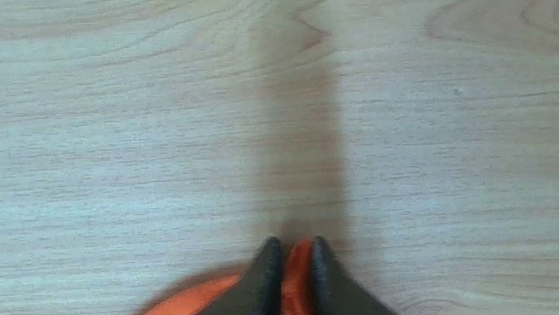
Is the distance from the camera to pixel 542,1 greater than the distance to pixel 462,302? Reply YES or NO.
NO
What's the z-distance of pixel 92,23 from the camera?
0.134 m
Does the gap between the lens and pixel 132,127 exceed 0.28 m? Reply YES or NO.
NO
Pixel 414,11 is how far from the camera?
0.132 m
